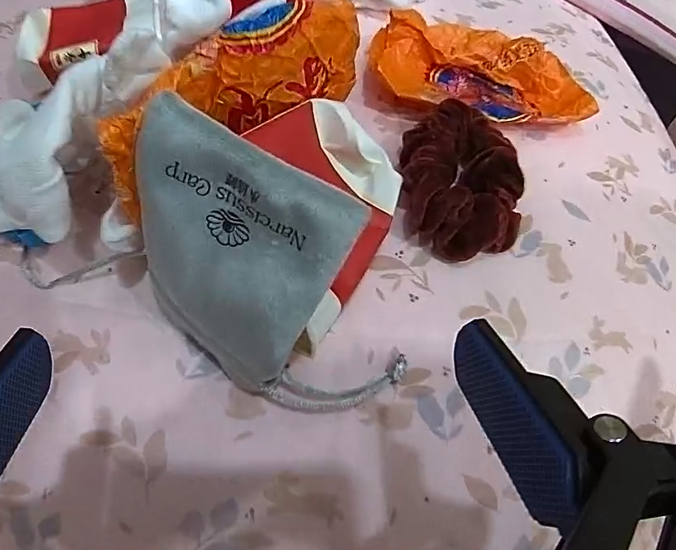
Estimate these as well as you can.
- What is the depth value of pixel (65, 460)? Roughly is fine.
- 160mm.
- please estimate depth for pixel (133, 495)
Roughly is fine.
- 161mm.
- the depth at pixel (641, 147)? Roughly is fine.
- 299mm.
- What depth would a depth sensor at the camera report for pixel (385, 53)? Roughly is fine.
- 265mm.
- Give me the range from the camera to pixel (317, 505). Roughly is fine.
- 172mm.
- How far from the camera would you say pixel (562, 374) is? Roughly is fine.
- 212mm.
